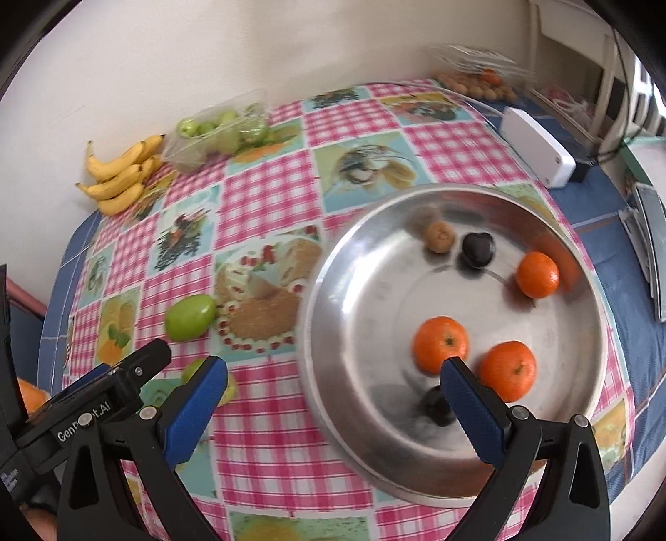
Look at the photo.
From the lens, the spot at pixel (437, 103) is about 293 mm away.
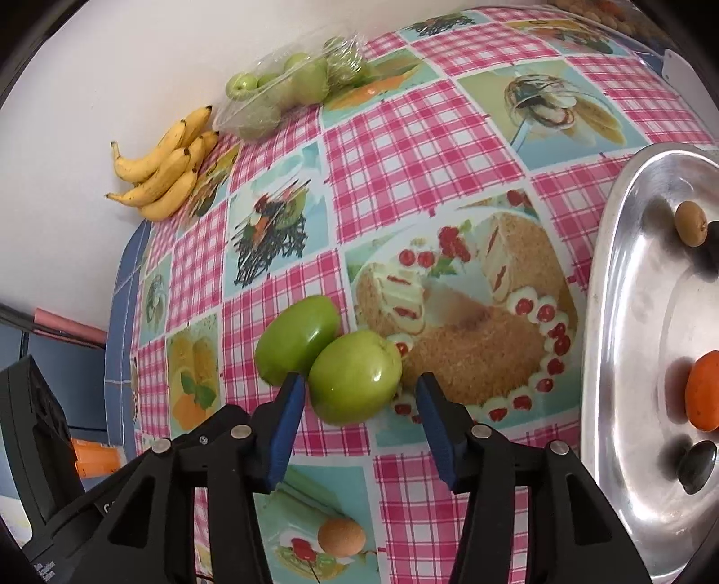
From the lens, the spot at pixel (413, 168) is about 158 mm away.
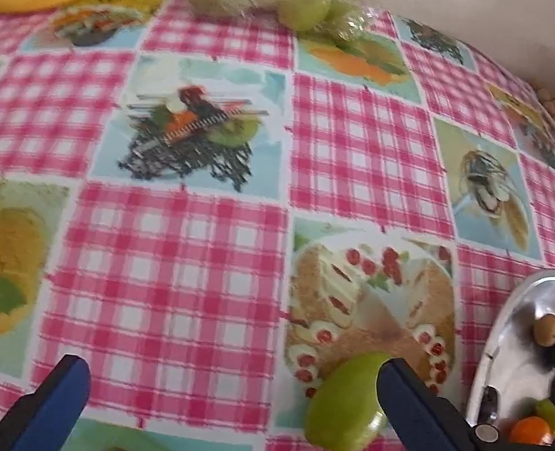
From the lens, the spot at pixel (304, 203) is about 206 mm away.
